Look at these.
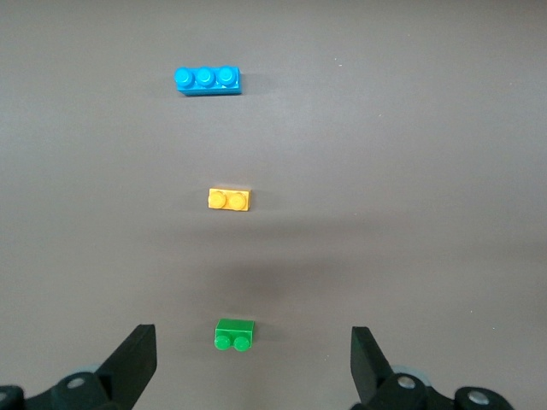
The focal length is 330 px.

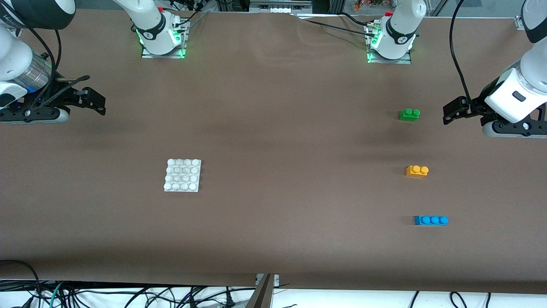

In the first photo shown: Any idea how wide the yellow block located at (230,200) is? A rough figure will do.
~32 millimetres

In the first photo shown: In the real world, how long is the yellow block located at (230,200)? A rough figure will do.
~65 millimetres

